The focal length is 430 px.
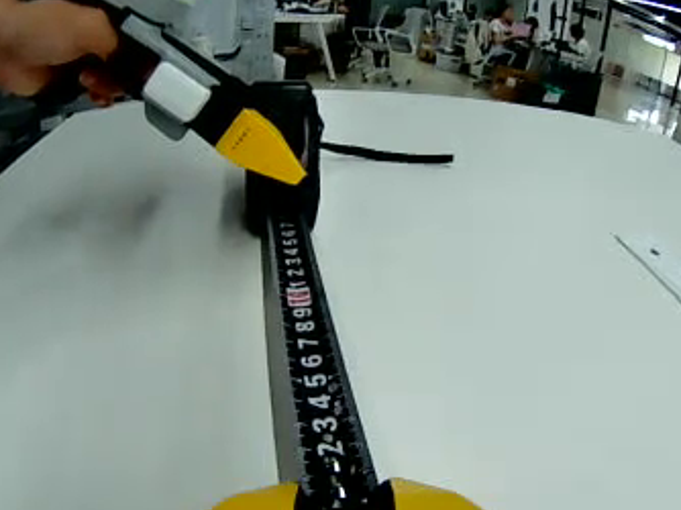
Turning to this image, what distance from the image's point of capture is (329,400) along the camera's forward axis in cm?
14.5

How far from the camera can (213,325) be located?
19.7 cm

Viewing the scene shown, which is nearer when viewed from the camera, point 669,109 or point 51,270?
point 51,270

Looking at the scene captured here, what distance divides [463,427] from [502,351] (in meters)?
0.051

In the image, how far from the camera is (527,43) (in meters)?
4.371

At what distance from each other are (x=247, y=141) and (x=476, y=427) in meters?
0.179

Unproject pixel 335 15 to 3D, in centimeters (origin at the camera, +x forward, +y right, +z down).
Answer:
(392.4, -6.4, -244.7)

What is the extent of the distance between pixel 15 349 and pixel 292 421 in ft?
0.495

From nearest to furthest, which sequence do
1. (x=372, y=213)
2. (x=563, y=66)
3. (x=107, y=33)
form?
(x=107, y=33), (x=372, y=213), (x=563, y=66)

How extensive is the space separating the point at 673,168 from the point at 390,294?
0.606m

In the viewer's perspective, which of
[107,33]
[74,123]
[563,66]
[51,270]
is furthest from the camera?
[563,66]

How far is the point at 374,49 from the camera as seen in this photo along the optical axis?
433.8cm

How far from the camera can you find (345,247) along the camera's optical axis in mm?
258

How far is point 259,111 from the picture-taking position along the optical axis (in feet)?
0.771

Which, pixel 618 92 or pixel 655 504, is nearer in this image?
pixel 655 504

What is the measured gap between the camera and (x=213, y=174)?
1.118 ft

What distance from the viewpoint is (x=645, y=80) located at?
4477 millimetres

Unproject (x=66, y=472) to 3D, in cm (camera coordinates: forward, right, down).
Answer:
(12.3, -10.4, 7.9)

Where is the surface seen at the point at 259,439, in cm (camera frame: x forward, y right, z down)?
(14.7, -3.0, 6.8)

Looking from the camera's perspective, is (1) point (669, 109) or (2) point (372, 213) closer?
(2) point (372, 213)

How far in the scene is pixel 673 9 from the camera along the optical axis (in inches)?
160.48

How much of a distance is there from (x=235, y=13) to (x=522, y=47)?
176.63 inches

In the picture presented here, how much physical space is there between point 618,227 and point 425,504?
329 millimetres
